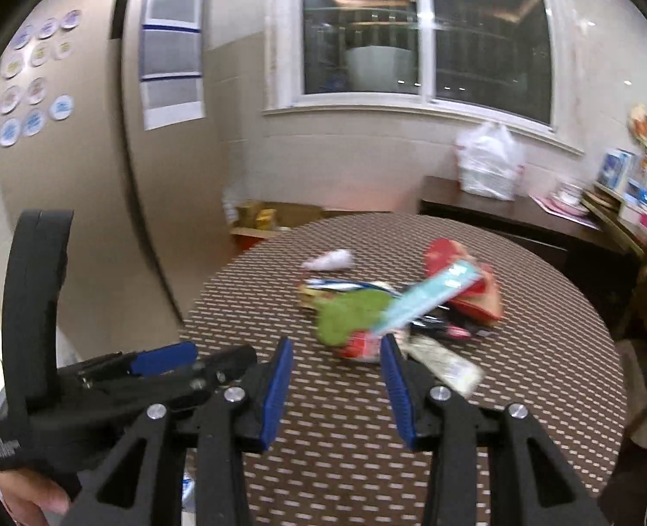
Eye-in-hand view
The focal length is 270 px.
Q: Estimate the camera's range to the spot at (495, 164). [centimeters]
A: about 78 cm
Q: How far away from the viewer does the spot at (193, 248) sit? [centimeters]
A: about 101 cm
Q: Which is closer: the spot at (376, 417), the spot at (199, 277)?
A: the spot at (376, 417)
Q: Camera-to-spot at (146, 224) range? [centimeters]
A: about 77 cm
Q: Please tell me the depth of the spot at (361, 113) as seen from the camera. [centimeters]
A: about 108 cm
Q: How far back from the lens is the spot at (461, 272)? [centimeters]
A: about 23 cm
